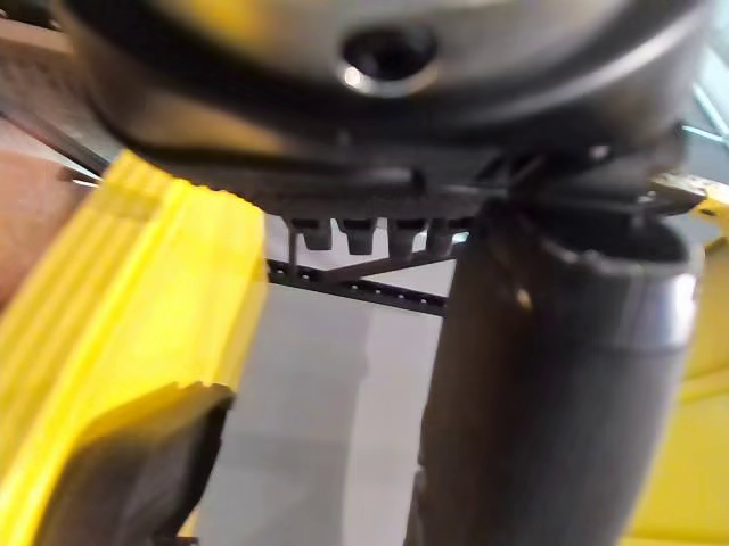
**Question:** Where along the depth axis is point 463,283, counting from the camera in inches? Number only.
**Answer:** 2.6

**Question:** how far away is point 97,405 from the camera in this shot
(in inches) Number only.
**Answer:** 7.5

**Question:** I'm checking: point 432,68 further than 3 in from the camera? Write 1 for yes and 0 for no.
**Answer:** 0

